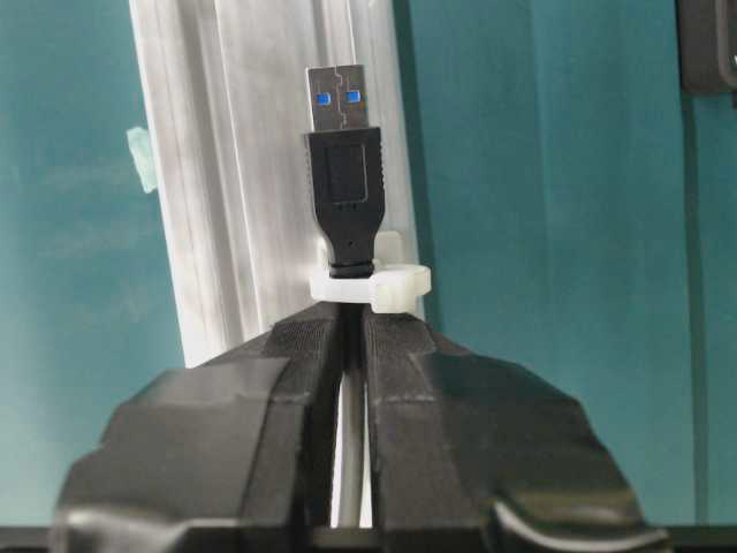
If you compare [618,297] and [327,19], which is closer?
[327,19]

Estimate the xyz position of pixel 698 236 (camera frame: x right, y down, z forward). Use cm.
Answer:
(9.8, -1.5, 22.0)

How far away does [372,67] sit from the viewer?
0.583 ft

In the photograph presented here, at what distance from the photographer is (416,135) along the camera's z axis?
205mm

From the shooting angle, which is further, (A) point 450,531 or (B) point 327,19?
(B) point 327,19

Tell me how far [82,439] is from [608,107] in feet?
0.566

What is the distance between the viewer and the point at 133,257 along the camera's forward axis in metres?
0.198

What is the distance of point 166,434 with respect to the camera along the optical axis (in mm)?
76

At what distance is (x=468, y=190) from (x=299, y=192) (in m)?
0.052

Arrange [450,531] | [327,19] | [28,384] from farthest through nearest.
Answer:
[28,384] > [327,19] > [450,531]

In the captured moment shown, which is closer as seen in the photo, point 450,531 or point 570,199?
point 450,531

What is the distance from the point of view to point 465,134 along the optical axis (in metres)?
0.207

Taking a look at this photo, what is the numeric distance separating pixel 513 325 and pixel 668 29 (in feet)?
0.308

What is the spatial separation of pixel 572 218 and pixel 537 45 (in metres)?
0.049

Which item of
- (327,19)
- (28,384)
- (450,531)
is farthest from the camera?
(28,384)

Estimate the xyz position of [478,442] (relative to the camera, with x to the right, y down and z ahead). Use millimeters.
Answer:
(12, 16, 77)

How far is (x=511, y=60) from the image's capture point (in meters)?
0.206

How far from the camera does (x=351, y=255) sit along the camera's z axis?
0.153m

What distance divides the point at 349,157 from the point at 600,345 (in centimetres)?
11.1

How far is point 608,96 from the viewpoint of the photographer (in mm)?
211

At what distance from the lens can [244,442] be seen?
0.074 metres

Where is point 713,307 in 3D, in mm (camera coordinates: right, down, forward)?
(104, 6, 224)
